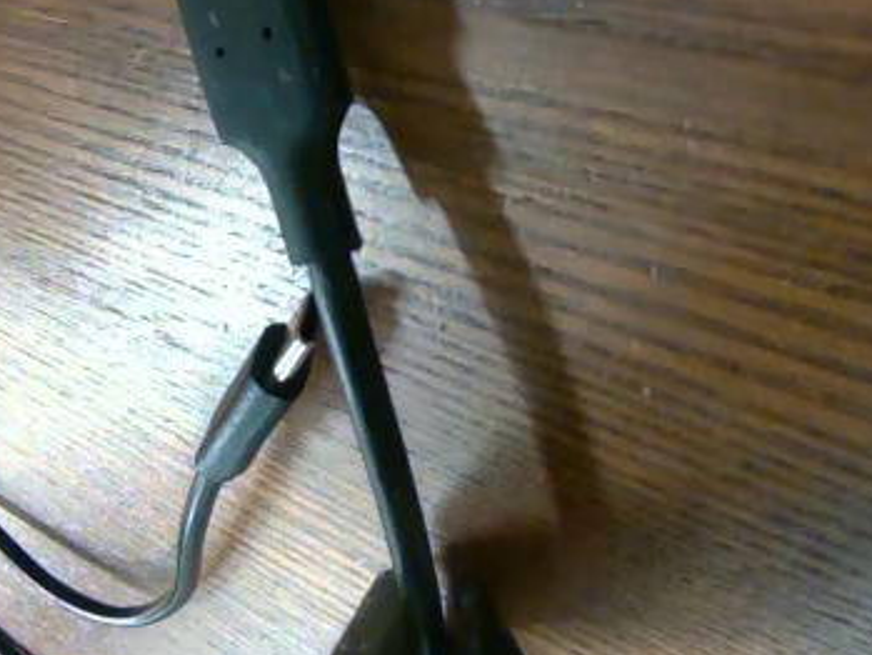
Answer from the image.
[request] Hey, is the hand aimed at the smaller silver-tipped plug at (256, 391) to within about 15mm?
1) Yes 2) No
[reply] 2
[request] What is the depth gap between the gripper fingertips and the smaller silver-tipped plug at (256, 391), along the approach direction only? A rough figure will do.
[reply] 10mm
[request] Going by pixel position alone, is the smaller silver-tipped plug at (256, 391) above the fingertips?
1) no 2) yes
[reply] 2
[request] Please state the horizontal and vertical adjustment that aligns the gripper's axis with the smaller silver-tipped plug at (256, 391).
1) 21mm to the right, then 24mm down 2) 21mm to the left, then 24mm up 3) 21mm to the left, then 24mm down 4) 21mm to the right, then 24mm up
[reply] 2
